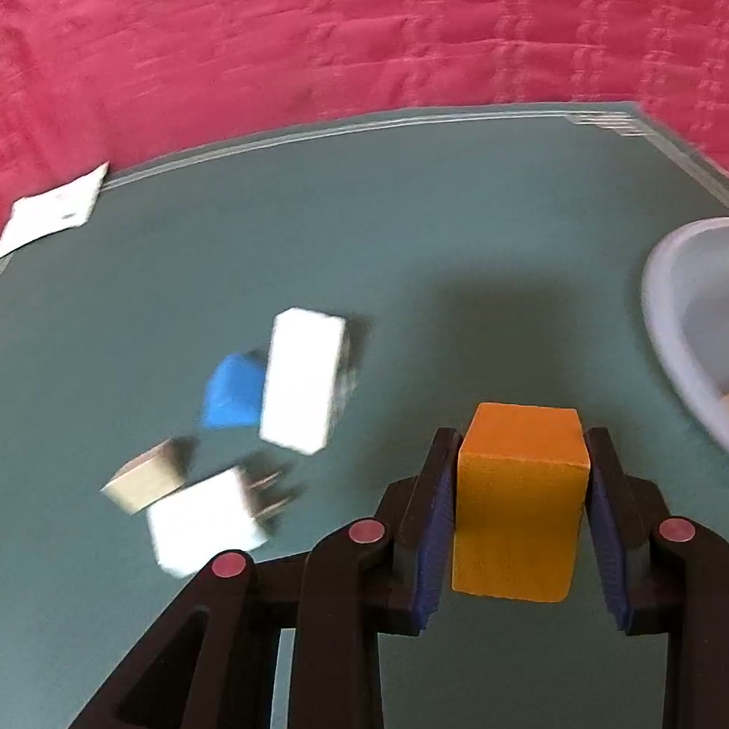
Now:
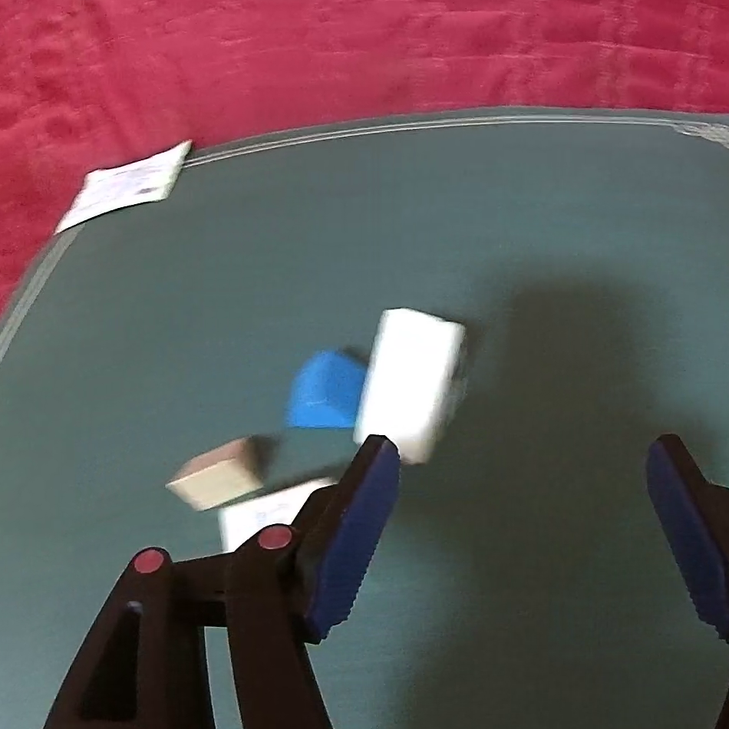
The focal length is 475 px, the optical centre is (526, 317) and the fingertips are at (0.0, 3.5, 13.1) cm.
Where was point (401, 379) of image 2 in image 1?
[298, 375]
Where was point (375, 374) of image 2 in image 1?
[271, 372]
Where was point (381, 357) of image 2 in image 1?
[275, 355]
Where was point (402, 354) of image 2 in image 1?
[296, 351]
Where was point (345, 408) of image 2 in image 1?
[249, 407]
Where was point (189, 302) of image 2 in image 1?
[113, 321]
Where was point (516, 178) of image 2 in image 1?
[410, 178]
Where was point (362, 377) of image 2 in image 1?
[263, 377]
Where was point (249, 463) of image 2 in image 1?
[173, 464]
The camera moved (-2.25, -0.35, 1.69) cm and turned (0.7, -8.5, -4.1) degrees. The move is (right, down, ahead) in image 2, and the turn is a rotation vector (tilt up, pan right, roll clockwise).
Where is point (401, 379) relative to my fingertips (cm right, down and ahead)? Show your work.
Same point in image 1: (298, 375)
Lens distortion: too large to triangulate
Estimated depth ≈ 18.1 cm
Right of the camera = (x - centre x) · depth / focal length = (401 - 526) · 18.1 / 475 = -4.8 cm
Down from the camera = (y - centre y) · depth / focal length = (379 - 317) · 18.1 / 475 = 2.4 cm
Offset = (right, down, depth) - fingertips = (-4.8, 2.4, 18.1) - (0.0, 3.5, 13.1) = (-4.8, -1.1, 5.0) cm
Would closing now pinch that exact spot? no
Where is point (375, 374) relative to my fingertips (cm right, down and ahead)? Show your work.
Same point in image 1: (271, 372)
Lens distortion: too large to triangulate
Estimated depth ≈ 18.3 cm
Right of the camera ≈ -6.1 cm
Down from the camera ≈ 2.3 cm
Offset = (right, down, depth) - fingertips = (-6.1, 2.3, 18.3) - (0.0, 3.5, 13.1) = (-6.1, -1.2, 5.2) cm
Would closing now pinch that exact spot? no
